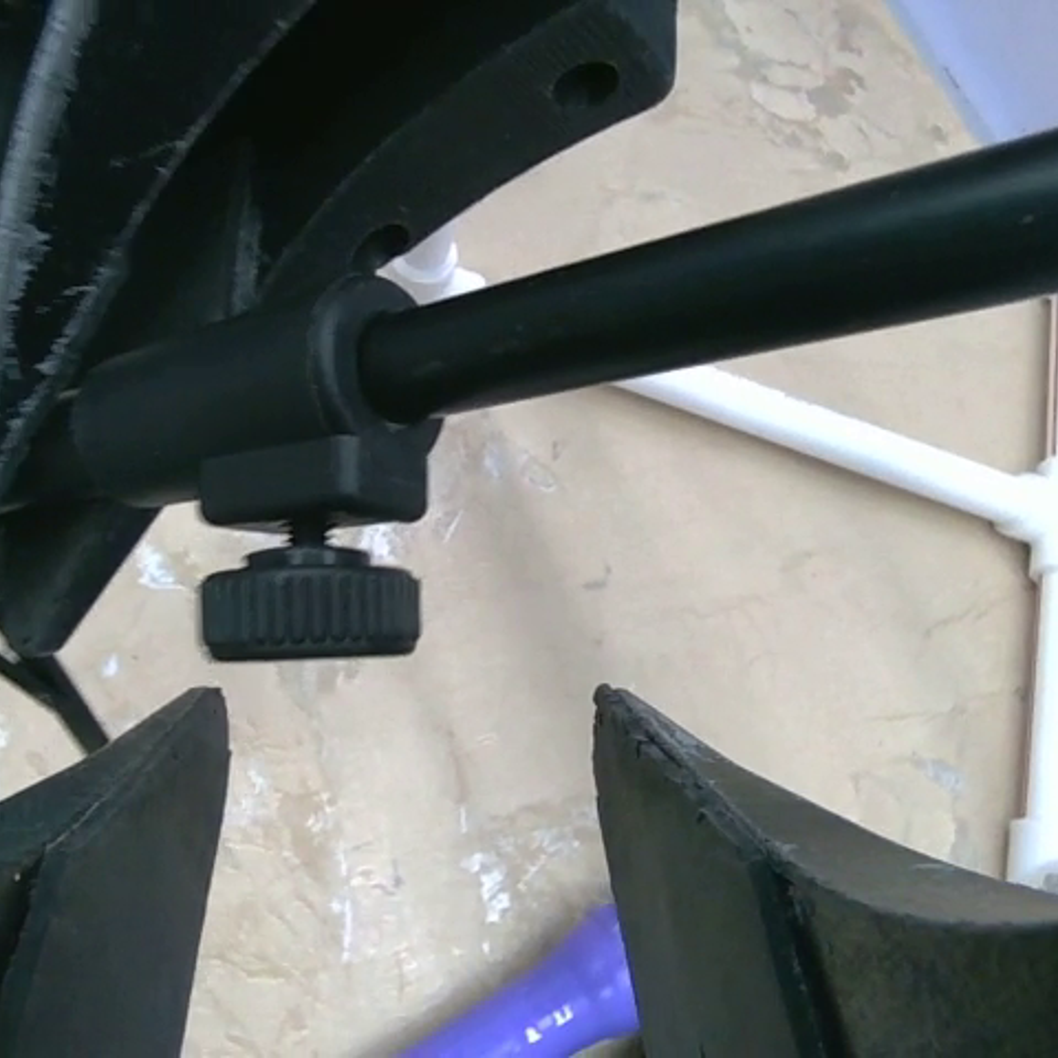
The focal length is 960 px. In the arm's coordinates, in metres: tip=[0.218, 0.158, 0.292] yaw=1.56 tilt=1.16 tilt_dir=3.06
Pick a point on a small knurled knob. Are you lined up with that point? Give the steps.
Small knurled knob: at (311, 605)
Going straight down, the gripper lands at: (311, 822)
Offset right in the picture ≈ -0.018 m
Offset up in the picture ≈ 0.000 m
Picture right, in the arm's axes = (cos(yaw), sin(yaw)) = (cos(1.56), sin(1.56)) = (0.011, 1.000)
Picture up, in the arm's axes = (-sin(yaw), cos(yaw)) = (-1.000, 0.011)
Move = offset right × picture right + offset up × picture up = -0.018 × (0.011, 1.000) + 0.000 × (-1.000, 0.011) = (0.000, -0.018) m
New position = tip + move = (0.218, 0.158) + (0.000, -0.018) = (0.218, 0.140) m
Distance to move = √(0.000² + (-0.018)²) = 0.018 m
Lined up (within 0.02 m)? 0.018 < 0.02, so yes
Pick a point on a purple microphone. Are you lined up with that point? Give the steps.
Purple microphone: at (558, 1012)
Going straight down, the gripper lands at: (311, 822)
Offset right in the picture ≈ 0.095 m
Offset up in the picture ≈ -0.072 m
Picture right, in the arm's axes = (cos(yaw), sin(yaw)) = (cos(1.56), sin(1.56)) = (0.011, 1.000)
Picture up, in the arm's axes = (-sin(yaw), cos(yaw)) = (-1.000, 0.011)
Move = offset right × picture right + offset up × picture up = 0.095 × (0.011, 1.000) + (-0.072) × (-1.000, 0.011) = (0.073, 0.094) m
New position = tip + move = (0.218, 0.158) + (0.073, 0.094) = (0.291, 0.252) m
Distance to move = √(0.073² + 0.094²) = 0.119 m
Lined up (within 0.02 m)? 0.119 ≥ 0.02, so no
